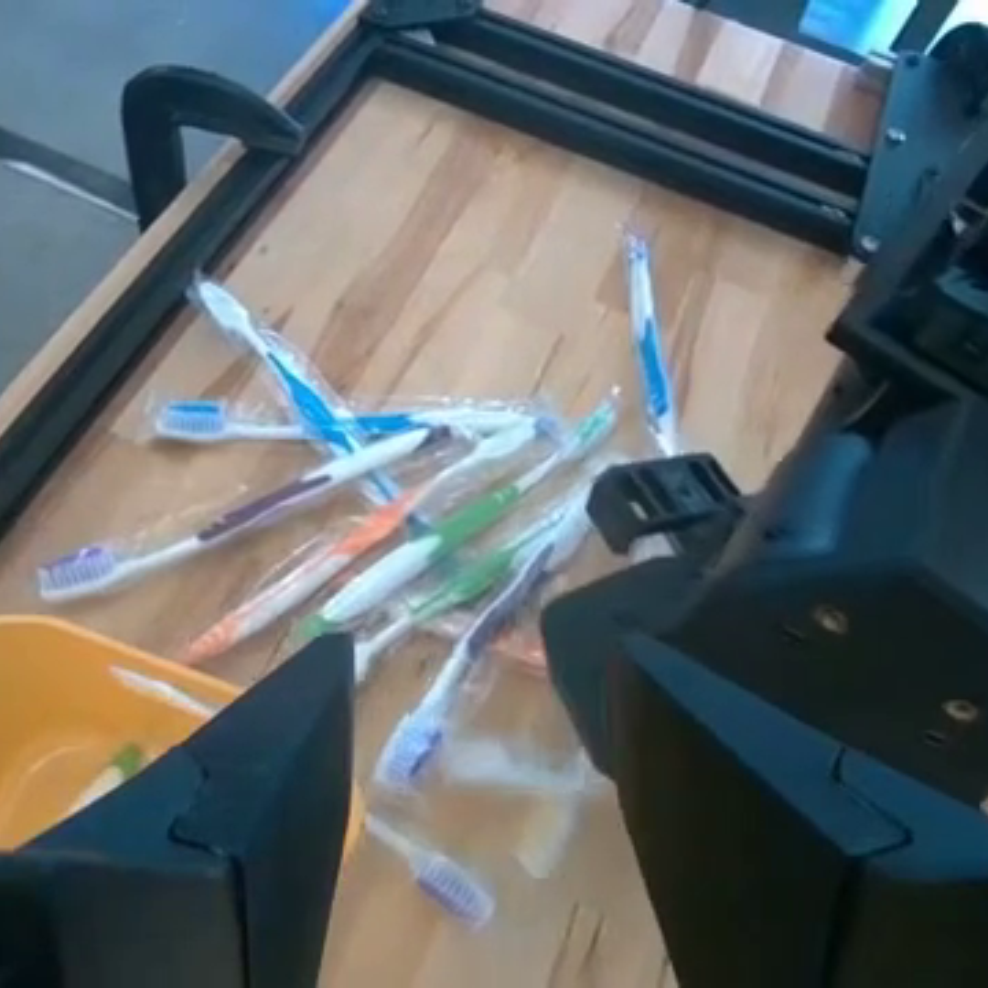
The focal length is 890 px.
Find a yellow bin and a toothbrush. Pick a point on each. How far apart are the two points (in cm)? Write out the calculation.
Yellow bin: at (9, 714), depth ≈ 30.4 cm
Toothbrush: at (454, 887), depth ≈ 32.2 cm
Difference across the image ≈ 16.8 cm
Depth difference = 32.2 - 30.4 = 1.8 cm
Straight-line distance = √(difference across the image² + depth difference²) = √(16.8² + 1.8²) = 16.9 cm
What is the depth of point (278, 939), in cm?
6.7
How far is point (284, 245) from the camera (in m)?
0.469
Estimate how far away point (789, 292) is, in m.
0.495
